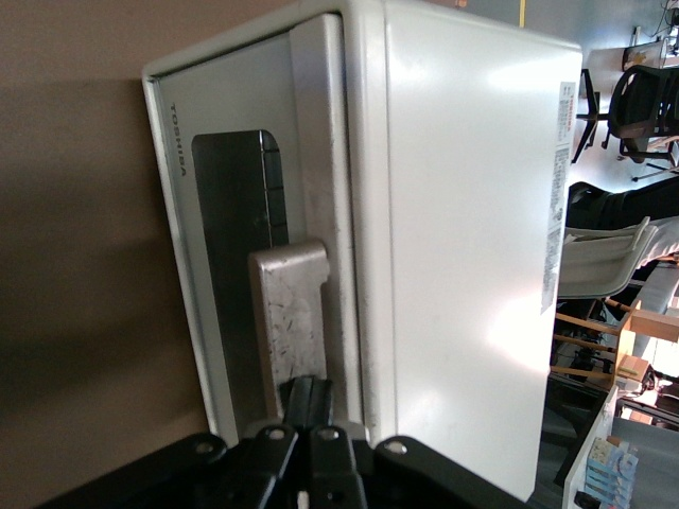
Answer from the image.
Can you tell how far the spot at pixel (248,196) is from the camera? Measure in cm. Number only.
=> 19.1
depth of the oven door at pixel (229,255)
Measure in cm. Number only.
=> 22.2
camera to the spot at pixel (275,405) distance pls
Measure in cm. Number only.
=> 14.8
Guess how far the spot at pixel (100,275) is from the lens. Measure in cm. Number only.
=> 27.1
